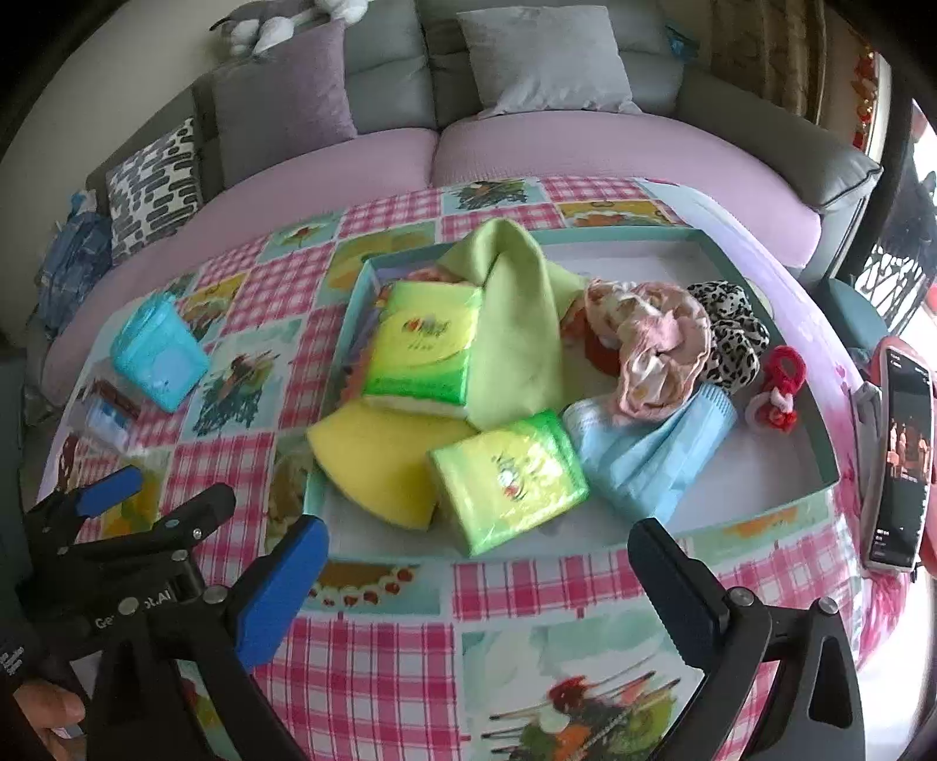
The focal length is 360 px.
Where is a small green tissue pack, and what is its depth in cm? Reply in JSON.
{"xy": [508, 472], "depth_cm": 14.6}
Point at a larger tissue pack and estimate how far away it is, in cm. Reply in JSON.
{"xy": [425, 346], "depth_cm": 15.7}
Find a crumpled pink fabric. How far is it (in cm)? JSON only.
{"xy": [650, 340], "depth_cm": 15.1}
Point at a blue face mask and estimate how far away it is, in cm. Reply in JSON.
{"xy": [650, 454], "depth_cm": 15.6}
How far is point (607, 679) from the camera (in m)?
0.124
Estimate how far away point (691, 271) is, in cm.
24.3
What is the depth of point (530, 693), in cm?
12.6
